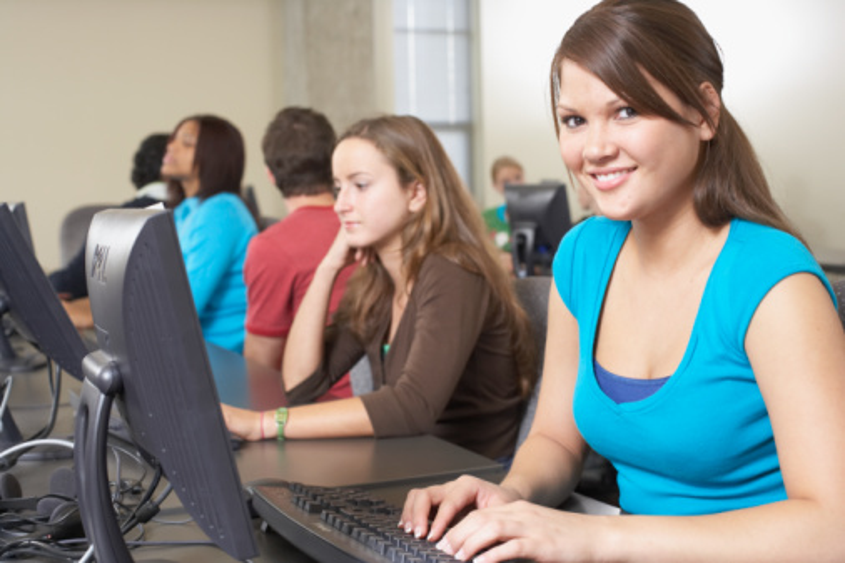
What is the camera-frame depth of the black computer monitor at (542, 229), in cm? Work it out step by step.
Edges: (538, 183), (538, 274)
Real span parallel to the image plane ~ 35.1 cm
Span in the image = 274 - 183 = 91 px
Focal length ~ 1010 px
Depth = focal length * real span / span in the image = 1010 * 35.1 / 91 = 389.6 cm
